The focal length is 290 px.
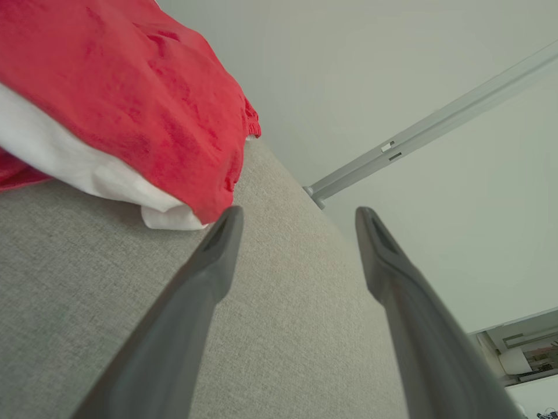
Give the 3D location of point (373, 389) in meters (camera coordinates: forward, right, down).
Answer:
(0.294, 0.099, 0.189)

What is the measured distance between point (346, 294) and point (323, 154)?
431 mm

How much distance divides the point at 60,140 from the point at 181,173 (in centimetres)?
5.4

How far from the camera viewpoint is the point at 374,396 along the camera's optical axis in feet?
0.951

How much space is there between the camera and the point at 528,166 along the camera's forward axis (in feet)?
2.209

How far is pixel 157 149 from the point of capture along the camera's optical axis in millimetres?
143

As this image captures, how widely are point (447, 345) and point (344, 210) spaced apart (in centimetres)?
76.8

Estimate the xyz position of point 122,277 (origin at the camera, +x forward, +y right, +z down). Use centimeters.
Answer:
(15.5, -8.4, 3.7)

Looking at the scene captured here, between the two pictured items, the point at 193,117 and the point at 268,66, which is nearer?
the point at 193,117

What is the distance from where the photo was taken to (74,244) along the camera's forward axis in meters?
0.144

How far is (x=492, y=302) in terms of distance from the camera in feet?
3.290

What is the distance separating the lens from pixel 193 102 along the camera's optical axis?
0.585ft

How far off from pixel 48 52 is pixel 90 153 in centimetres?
4.8

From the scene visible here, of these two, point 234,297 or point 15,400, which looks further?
point 234,297

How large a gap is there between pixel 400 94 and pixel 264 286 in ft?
1.799

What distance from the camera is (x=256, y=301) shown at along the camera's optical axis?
224 mm

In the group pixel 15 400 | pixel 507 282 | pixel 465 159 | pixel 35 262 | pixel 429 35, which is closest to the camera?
pixel 15 400

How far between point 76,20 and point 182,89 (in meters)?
0.061

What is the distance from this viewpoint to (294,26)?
537mm

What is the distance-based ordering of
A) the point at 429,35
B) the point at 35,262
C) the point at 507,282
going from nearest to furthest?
the point at 35,262 < the point at 429,35 < the point at 507,282

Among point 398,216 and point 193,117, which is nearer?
point 193,117

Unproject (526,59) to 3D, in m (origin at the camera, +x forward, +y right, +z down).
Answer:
(0.520, 0.499, -0.301)

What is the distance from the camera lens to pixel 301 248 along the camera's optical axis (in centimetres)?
31.3
